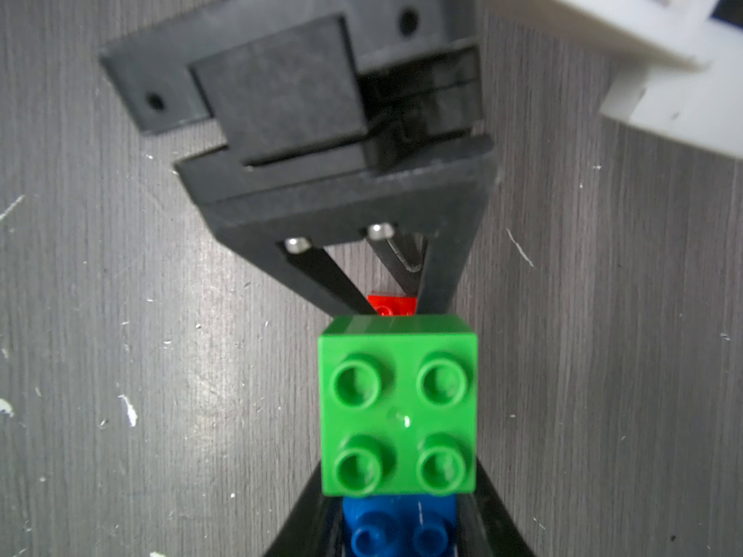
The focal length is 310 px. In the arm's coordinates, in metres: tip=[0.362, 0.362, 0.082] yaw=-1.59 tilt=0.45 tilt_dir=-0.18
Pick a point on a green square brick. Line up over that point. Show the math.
Green square brick: pixel (397, 366)
Spot straight below the gripper: (412, 458)
Gap right in the picture ≈ -0.006 m
Gap up in the picture ≈ 0.035 m
Picture right, in the arm's axes = (cos(yaw), sin(yaw)) = (cos(-1.59), sin(-1.59)) = (-0.019, -1.000)
Picture up, in the arm's axes = (-sin(yaw), cos(yaw)) = (1.000, -0.019)
Move = gap right × picture right + gap up × picture up = -0.006 × (-0.019, -1.000) + 0.035 × (1.000, -0.019) = (0.035, 0.005) m
New position = tip + move = (0.362, 0.362) + (0.035, 0.005) = (0.397, 0.367) m
Distance to move = √(0.035² + 0.005²) = 0.035 m
Lined up before the move (within 0.02 m)? 0.035 ≥ 0.02, so no
